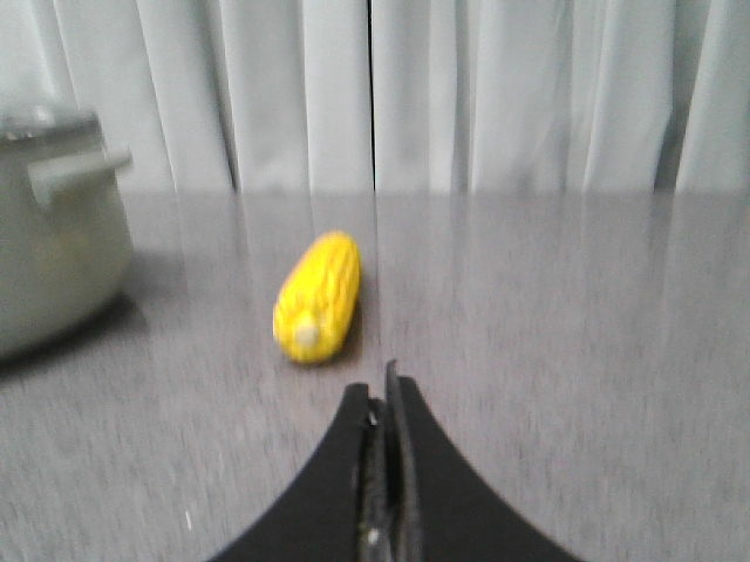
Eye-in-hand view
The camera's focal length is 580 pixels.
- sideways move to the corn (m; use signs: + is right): -0.040
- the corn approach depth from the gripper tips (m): 0.223
